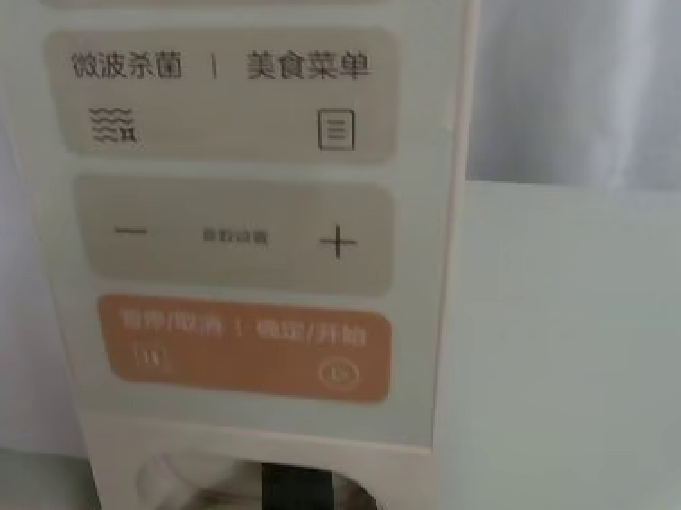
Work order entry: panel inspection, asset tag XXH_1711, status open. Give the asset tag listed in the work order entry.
XXH_1711
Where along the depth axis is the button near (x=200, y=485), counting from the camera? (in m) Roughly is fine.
about 0.17 meters
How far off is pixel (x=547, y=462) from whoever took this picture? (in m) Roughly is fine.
about 0.23 meters
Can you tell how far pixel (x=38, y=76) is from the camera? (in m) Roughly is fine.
about 0.12 meters
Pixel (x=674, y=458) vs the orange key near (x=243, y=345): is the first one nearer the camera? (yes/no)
no
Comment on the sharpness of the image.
Somewhat blurry
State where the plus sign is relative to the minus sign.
The plus sign is to the right of the minus sign.
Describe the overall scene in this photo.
A pale appliance control panel with Chinese labels fills much of the view, with two beige sections above an orange one. The beige sections carry icons and minus and plus signs, and the orange one has pale text and icons. Plain pale surfaces surround the panel, and there is an opening with something black in it at the bottom.
